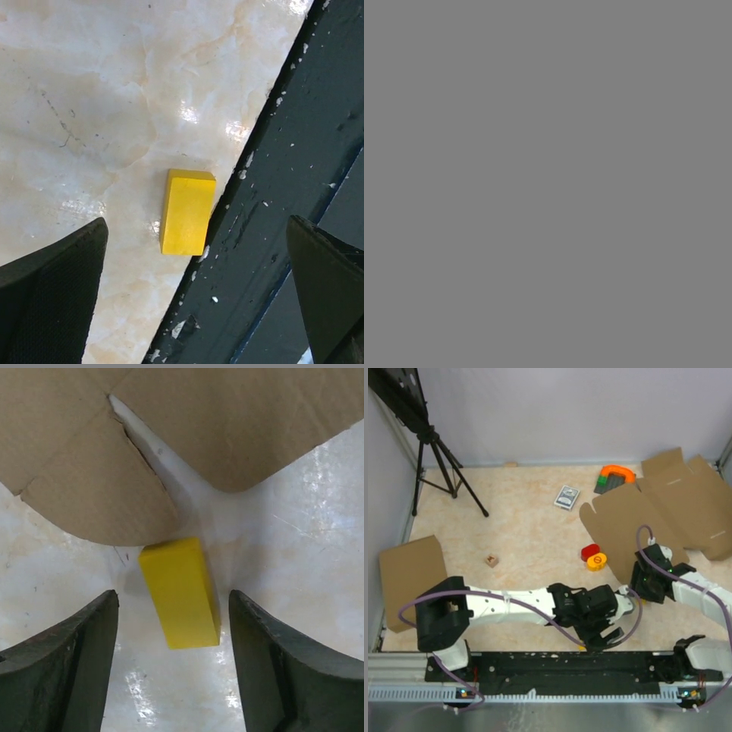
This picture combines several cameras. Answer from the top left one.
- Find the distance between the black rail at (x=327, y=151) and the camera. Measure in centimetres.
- around 19 centimetres
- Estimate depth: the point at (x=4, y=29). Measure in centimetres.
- around 15 centimetres
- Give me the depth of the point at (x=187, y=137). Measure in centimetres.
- around 18 centimetres
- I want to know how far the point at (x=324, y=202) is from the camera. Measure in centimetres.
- around 21 centimetres
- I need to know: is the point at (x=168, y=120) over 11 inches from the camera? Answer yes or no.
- no
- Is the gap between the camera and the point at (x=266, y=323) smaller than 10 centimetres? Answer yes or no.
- no
